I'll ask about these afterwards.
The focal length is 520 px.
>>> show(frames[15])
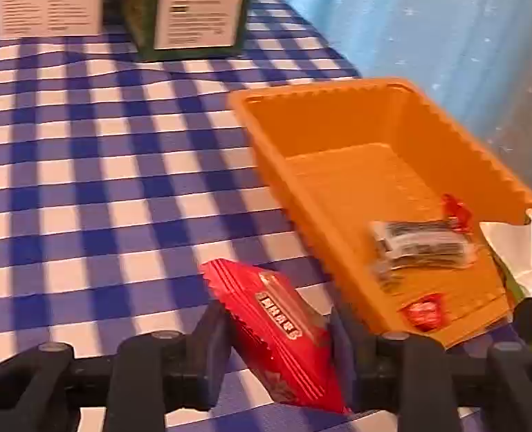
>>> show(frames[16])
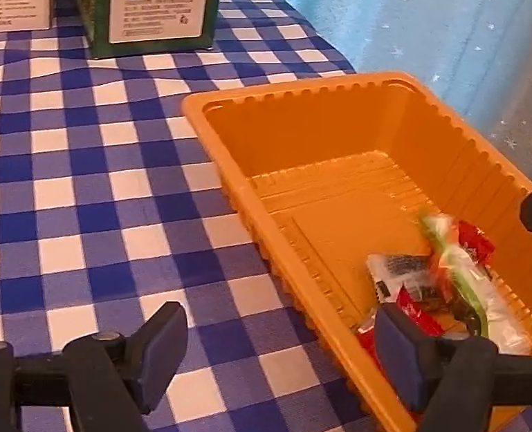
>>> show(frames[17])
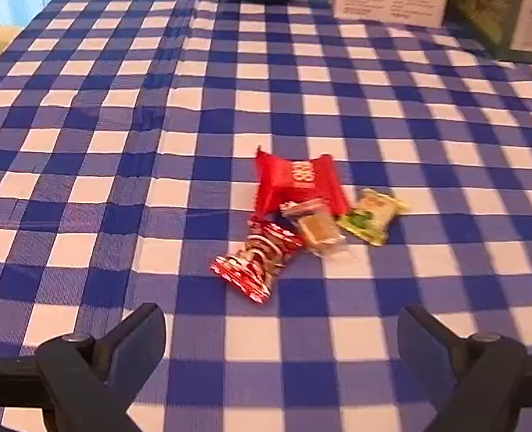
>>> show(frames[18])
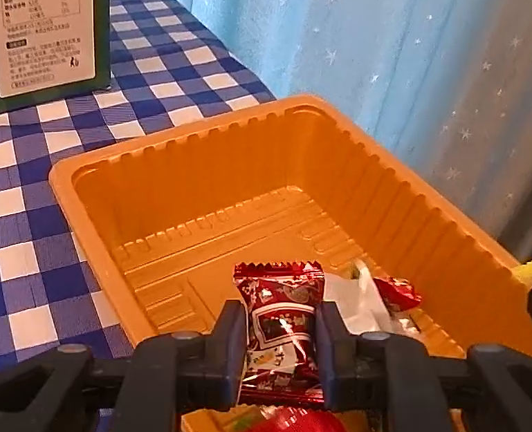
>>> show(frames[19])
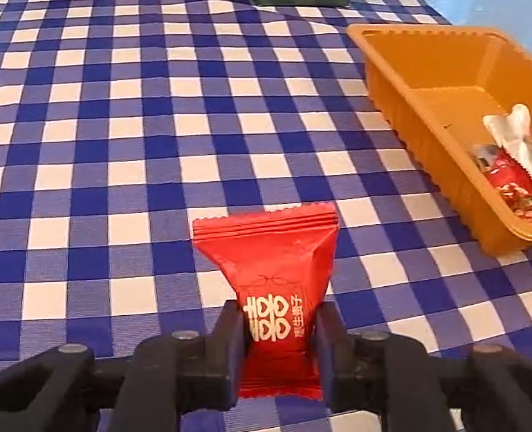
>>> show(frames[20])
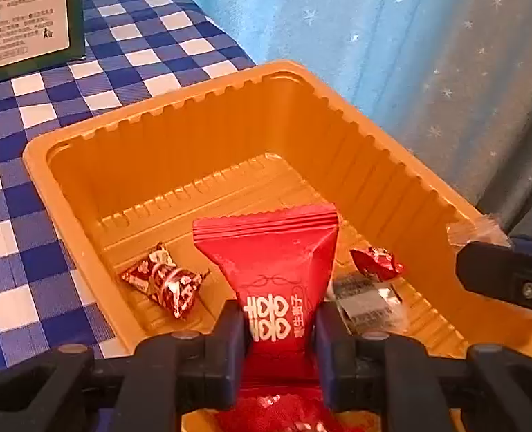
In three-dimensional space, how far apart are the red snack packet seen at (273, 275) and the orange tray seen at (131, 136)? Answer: It's about 19.5 centimeters.
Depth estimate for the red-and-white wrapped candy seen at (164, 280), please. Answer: Around 28.8 centimeters.
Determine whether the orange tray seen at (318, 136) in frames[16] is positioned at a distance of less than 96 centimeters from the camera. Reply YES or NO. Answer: YES.
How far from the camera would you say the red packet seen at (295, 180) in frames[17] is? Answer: It's about 31.2 centimeters away.
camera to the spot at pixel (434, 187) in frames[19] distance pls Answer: I'd estimate 41.0 centimeters.
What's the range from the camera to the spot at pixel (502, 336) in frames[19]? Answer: Close to 31.5 centimeters.
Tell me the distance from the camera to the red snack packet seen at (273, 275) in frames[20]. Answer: The camera is 15.1 centimeters from the red snack packet seen at (273, 275) in frames[20].
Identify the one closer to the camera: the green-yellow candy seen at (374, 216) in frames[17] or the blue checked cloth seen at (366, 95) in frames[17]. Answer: The green-yellow candy is the nearer one.
